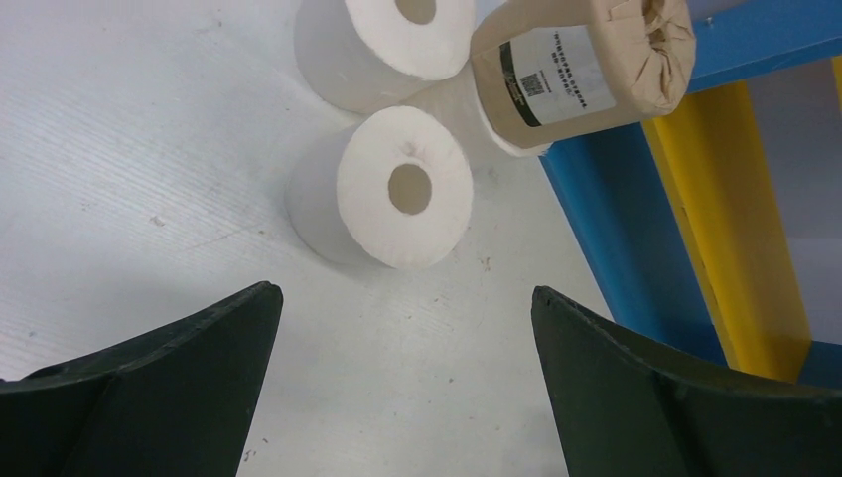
> What's the distance between the gripper's fingertips and the white roll seen at <378, 47>? Tell me briefly.
197 mm.
